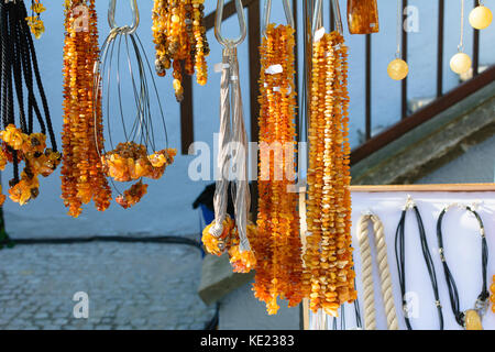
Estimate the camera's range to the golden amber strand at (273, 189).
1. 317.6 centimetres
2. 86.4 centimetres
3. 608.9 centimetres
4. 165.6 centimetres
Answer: 2.
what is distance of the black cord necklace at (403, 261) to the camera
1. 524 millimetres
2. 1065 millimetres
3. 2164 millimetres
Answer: 2.
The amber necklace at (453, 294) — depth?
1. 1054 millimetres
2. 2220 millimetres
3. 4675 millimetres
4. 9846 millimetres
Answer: 1.
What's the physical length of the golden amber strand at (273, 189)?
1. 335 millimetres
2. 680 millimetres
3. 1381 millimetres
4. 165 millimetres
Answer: 1.
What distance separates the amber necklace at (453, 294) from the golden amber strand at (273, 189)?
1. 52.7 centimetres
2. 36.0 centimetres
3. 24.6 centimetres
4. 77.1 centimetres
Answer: 2.
